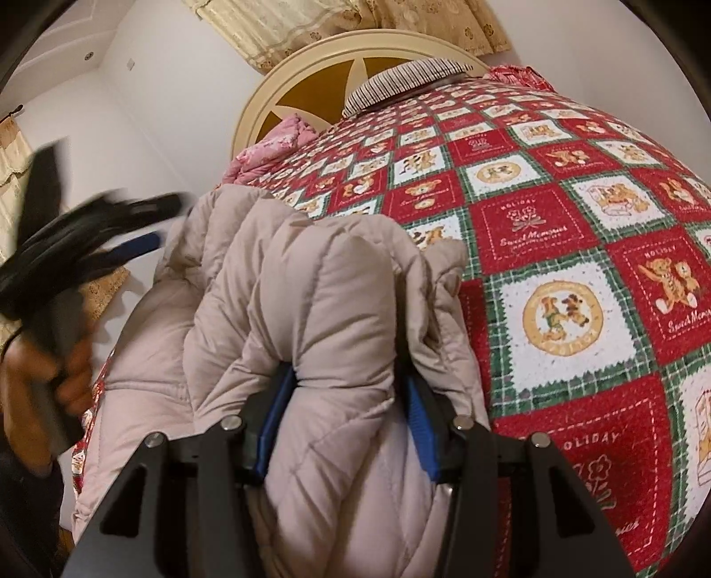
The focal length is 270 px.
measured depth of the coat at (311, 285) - 9 centimeters.
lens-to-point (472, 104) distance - 45 centimeters.
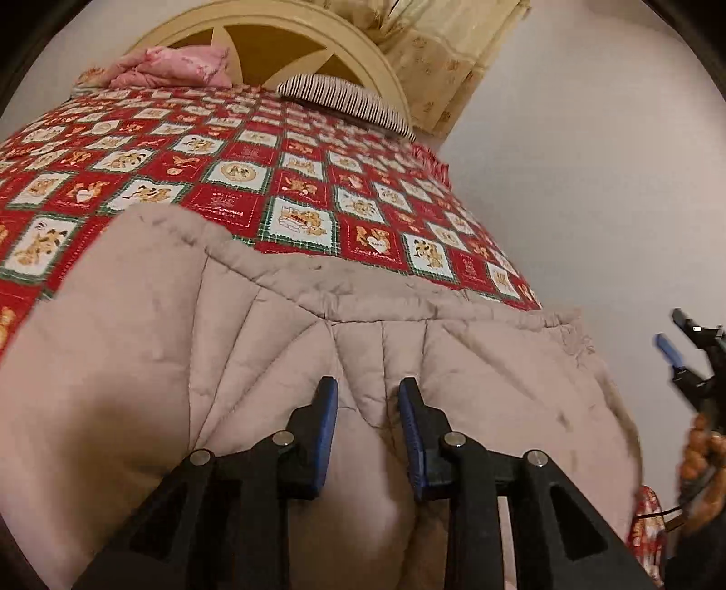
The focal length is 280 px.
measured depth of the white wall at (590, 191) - 94 centimeters.
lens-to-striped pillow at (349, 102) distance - 87 centimeters.
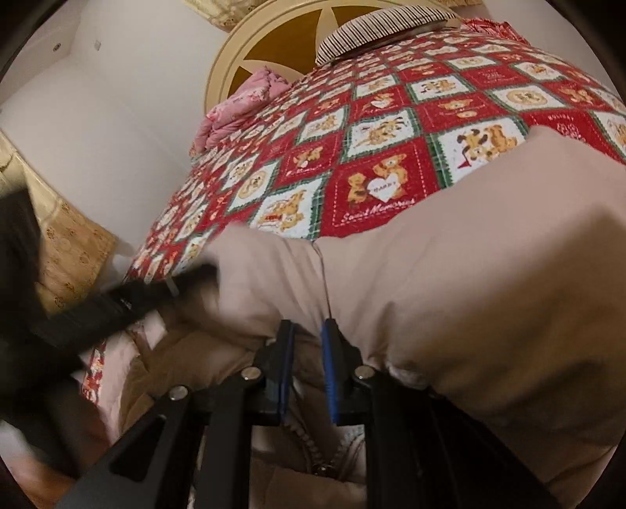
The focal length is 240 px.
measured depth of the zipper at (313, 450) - 8 centimeters.
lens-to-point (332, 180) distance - 18 centimeters.
